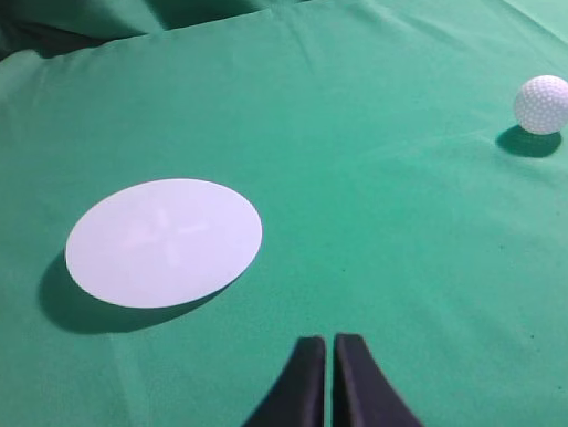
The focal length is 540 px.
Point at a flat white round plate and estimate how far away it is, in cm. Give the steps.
Location: (164, 241)
Edge pixels: (65, 259), (262, 226)
Size in the image = √((262 - 65)² + (259 - 226)²) = 200 px
Physical size ≈ 12.0 cm
Depth = focal length × physical size / size in the image = 540 × 12.0 / 200 = 32.4 cm
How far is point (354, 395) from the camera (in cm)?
9.0
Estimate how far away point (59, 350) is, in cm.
29.6
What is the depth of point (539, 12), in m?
0.561
